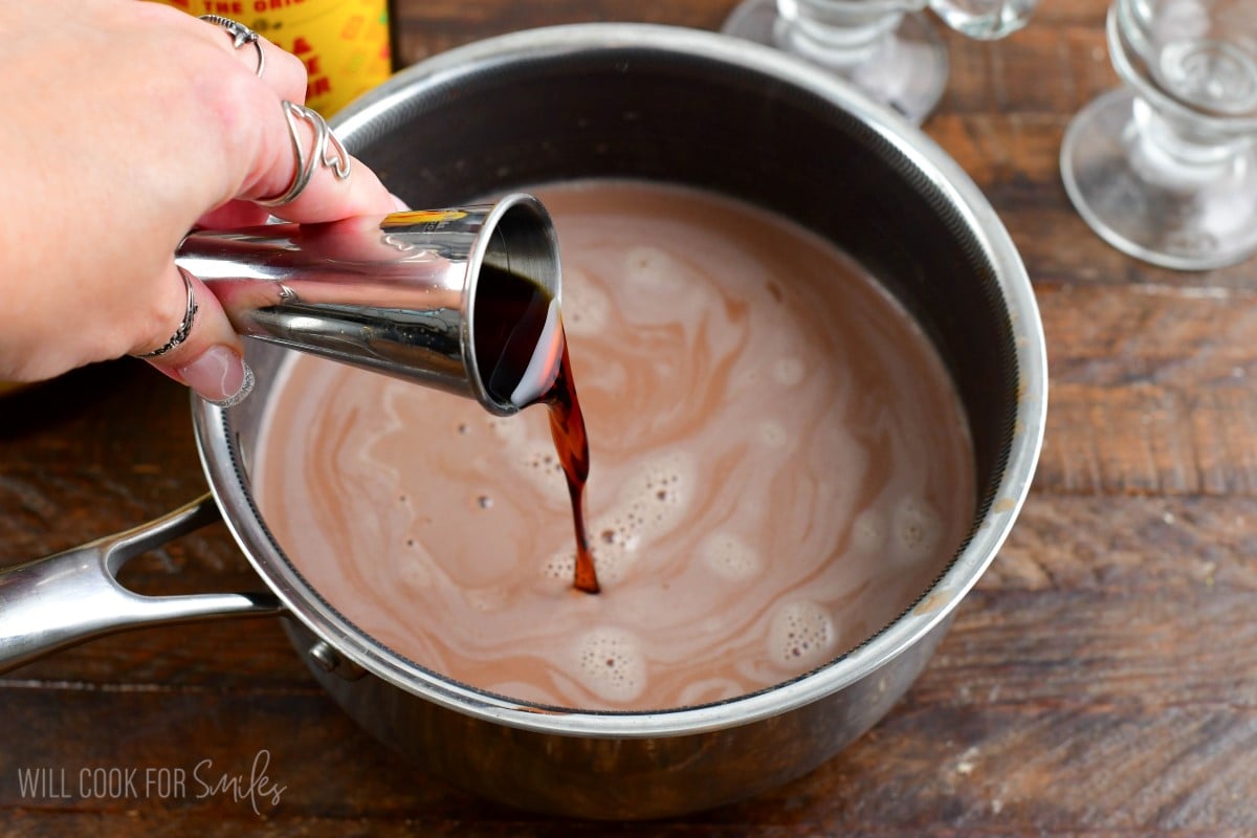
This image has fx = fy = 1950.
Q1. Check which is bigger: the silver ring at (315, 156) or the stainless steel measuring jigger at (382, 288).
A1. The stainless steel measuring jigger is physically larger.

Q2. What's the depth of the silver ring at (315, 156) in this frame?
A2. The silver ring at (315, 156) sits about 40.5 cm away.

